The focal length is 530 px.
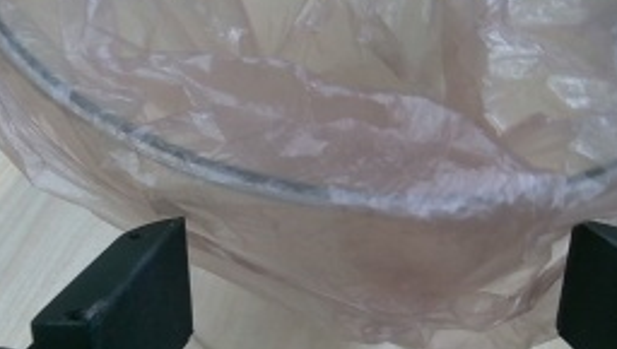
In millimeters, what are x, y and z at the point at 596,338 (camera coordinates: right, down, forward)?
(51, 29, 87)

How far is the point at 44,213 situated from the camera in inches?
9.87

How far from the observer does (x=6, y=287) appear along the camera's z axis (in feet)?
0.749

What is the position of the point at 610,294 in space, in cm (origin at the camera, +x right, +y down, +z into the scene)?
(5.1, 2.0, 8.4)

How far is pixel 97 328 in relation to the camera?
0.219 ft

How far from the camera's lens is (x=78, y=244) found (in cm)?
24.2

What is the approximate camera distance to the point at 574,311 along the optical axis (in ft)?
0.305

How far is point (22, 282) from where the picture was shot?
9.06 inches

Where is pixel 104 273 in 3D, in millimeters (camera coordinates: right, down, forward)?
(-30, 15, 78)

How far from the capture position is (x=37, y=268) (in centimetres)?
23.5

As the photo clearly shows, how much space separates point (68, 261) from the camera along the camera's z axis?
0.779 feet

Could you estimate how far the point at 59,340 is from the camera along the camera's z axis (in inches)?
2.60
